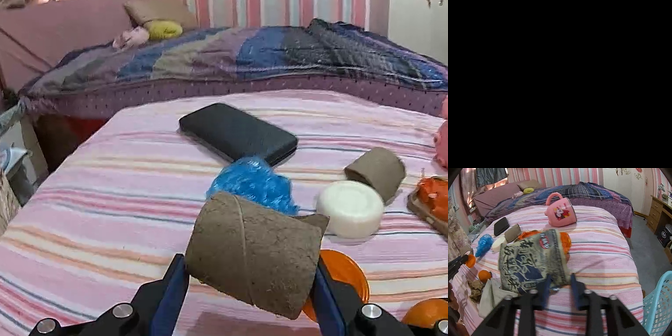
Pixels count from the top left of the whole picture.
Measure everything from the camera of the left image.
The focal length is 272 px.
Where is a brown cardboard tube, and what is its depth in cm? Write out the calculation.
Location: (246, 238)
Edges: (190, 238), (315, 270)
Size in the image = √((315 − 190)² + (270 − 238)²) = 129 px
True size ≈ 5.2 cm
Depth = focal length × true size / size in the image = 272 × 5.2 / 129 = 11.0 cm
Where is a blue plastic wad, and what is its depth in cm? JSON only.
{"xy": [250, 186], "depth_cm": 19.8}
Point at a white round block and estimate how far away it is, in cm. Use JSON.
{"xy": [351, 208], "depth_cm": 21.1}
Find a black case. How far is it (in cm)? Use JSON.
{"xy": [237, 136], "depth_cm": 31.8}
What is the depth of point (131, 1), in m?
1.869
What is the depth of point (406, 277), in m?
0.170
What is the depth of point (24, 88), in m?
0.957
